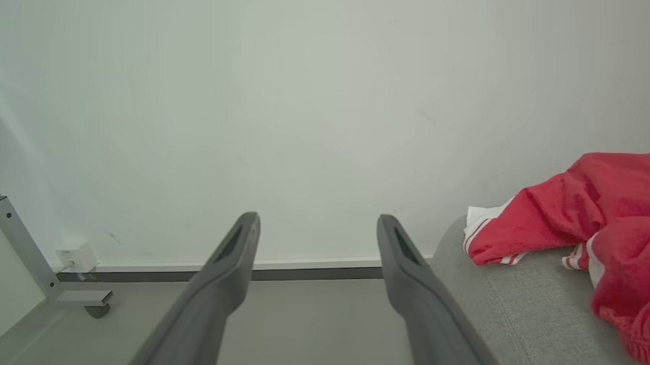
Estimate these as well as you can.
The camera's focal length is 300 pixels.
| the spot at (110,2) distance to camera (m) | 0.617 |
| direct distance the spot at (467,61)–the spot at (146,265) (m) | 1.012 |
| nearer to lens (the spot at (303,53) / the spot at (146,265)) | spot at (303,53) |
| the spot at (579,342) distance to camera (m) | 0.228 |
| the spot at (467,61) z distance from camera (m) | 0.578 |
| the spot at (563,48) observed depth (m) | 0.547 |
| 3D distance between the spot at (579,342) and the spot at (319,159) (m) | 0.548 |
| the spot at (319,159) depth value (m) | 0.695 |
